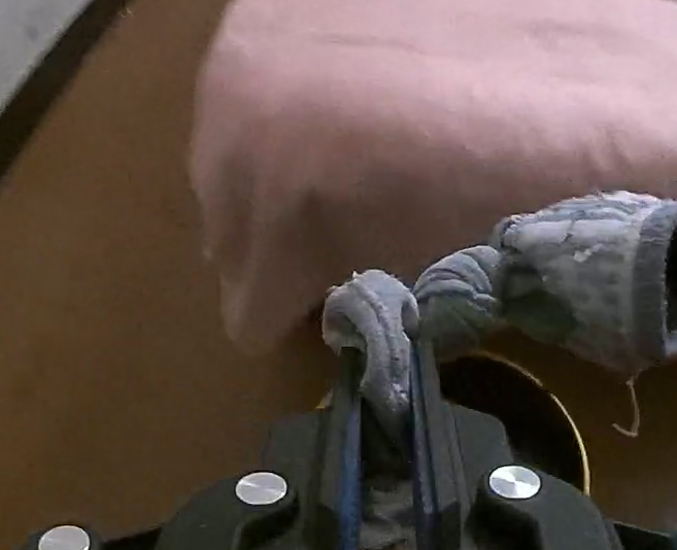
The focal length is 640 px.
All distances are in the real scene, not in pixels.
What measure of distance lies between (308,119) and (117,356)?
20.32 inches

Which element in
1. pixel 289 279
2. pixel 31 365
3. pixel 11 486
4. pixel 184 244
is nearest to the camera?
pixel 289 279

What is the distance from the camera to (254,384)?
80.7 cm

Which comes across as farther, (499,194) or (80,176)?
(80,176)

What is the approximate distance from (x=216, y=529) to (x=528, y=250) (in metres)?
0.075

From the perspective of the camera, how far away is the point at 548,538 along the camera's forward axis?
0.222 feet

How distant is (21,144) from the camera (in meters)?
1.048

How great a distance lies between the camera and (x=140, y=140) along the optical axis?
106.5 centimetres

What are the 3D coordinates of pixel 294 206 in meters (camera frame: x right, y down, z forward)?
(-0.033, -0.051, 0.474)

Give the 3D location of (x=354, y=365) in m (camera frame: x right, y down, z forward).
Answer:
(0.003, 0.016, 0.111)

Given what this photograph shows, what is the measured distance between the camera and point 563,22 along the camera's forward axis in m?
0.571

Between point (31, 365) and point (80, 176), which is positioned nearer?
point (31, 365)

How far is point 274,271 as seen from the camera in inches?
20.77

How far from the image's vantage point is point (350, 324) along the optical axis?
0.380ft

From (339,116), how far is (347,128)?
11 mm

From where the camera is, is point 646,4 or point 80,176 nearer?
point 646,4

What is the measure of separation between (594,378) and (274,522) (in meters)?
0.804

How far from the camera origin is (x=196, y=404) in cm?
79.1

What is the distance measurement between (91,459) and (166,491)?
110 millimetres

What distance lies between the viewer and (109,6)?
1248 mm

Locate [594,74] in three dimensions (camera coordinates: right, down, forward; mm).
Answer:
(227, -176, 512)

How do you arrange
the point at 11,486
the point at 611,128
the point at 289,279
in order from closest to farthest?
the point at 611,128 < the point at 289,279 < the point at 11,486

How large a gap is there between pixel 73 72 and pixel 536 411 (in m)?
1.090
